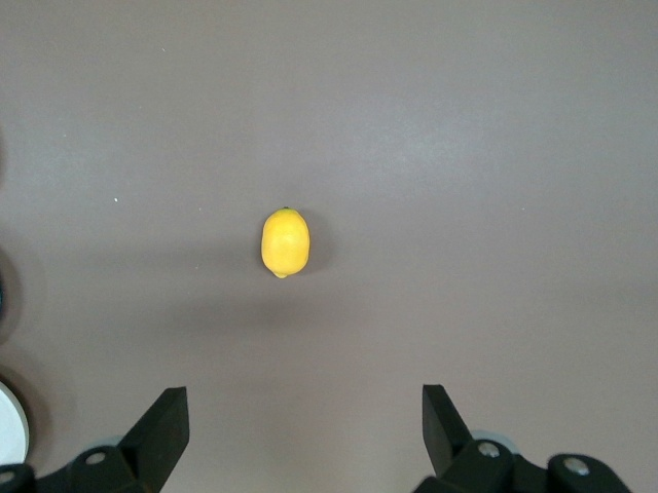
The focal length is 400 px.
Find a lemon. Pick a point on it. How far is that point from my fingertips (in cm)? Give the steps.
Where the fingertips would meet: pixel (305, 392), depth ~ 16.4 cm
Lemon: pixel (286, 240), depth ~ 48.7 cm
Ahead = object depth - fingertip depth = 48.7 - 16.4 = 32.3 cm
Right of the fingertips ~ -4.4 cm
Down from the fingertips ~ -6.9 cm
Total distance = sqrt(ahead**2 + right**2 + down**2) = sqrt(32.3**2 + (-4.4)**2 + (-6.9)**2) = 33.3 cm
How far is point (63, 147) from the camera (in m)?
0.537
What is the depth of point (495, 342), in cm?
56.7
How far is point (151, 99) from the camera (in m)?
0.526
